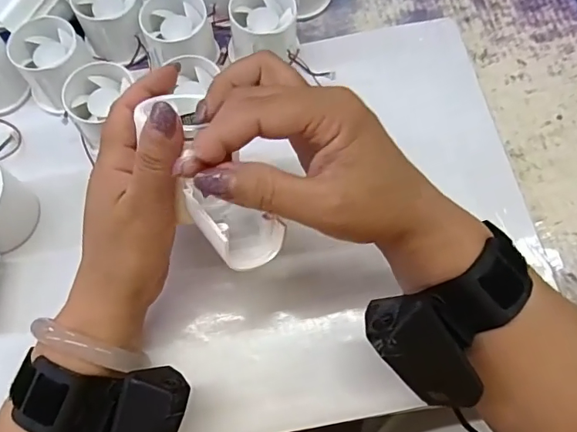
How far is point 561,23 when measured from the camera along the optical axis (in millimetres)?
411

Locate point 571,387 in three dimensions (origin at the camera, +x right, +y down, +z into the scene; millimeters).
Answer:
(145, 88, 251)

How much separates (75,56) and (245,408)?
0.897 feet

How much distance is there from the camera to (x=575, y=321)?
257mm

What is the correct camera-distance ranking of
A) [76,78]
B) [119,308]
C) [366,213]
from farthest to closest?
[76,78], [119,308], [366,213]

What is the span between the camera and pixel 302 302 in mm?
394

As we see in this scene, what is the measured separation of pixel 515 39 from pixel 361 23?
0.419ft

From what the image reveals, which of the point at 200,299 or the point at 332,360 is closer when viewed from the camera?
the point at 332,360

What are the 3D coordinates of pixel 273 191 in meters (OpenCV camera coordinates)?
(-0.007, -0.011, 0.206)

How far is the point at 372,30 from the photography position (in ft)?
1.338

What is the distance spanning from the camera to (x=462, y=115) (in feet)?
1.262

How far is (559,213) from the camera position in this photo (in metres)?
0.355

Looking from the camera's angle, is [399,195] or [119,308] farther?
[119,308]

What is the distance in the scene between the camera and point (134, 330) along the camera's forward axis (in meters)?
0.269

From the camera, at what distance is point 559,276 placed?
33.9 cm

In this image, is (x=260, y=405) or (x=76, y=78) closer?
(x=260, y=405)

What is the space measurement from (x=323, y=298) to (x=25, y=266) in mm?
228

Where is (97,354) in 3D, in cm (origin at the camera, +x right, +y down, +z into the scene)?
(-10.3, 7.5, 25.2)

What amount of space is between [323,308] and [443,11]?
0.891 feet

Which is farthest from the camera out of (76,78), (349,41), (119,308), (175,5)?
(349,41)

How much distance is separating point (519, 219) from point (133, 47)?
0.323 meters

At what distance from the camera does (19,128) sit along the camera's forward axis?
37.2 cm

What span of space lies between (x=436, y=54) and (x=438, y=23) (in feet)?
0.098
